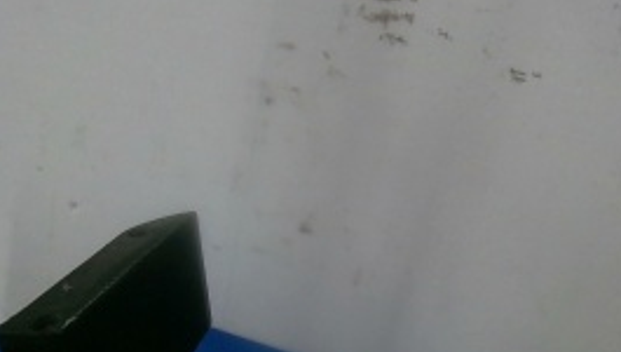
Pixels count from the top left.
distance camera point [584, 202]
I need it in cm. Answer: 25.0
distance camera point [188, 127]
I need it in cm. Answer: 31.7
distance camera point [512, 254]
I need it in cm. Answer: 26.4
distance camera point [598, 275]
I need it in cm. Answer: 25.0
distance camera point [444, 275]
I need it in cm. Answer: 27.6
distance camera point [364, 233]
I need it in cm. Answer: 28.8
